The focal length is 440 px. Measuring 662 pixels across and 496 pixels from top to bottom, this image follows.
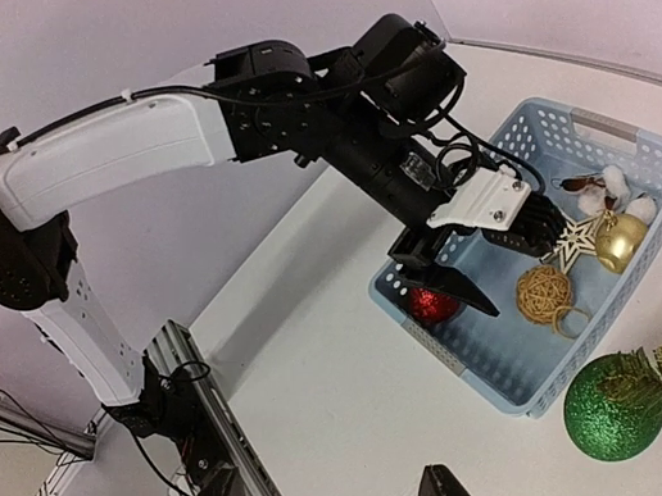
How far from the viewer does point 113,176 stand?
0.278m

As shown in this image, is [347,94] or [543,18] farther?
[543,18]

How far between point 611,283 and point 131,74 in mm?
625

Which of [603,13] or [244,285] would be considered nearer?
[603,13]

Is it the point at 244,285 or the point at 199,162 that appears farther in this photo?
the point at 244,285

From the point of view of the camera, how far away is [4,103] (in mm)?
439

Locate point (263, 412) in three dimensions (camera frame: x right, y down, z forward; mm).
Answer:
(-87, 211, 537)

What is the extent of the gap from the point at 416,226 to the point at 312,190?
1.394 feet

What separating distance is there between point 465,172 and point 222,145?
7.08 inches

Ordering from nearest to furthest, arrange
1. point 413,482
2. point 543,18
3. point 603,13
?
point 413,482 → point 603,13 → point 543,18

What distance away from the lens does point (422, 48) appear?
0.877ft

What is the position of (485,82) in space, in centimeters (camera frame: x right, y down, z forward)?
(24.4, -26.4, 63.9)

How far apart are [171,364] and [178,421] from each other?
0.453 feet

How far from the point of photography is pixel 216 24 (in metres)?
0.559

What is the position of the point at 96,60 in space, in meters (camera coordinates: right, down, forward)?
(-0.307, -0.248, 0.490)

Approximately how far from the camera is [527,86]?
583mm

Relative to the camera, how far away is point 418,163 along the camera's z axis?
1.014 feet

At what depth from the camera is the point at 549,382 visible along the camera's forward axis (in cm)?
29.4

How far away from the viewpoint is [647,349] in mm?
322

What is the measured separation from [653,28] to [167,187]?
0.718m

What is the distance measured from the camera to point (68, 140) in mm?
254

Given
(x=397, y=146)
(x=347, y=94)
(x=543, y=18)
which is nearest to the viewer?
(x=347, y=94)

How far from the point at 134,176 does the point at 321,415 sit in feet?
1.129
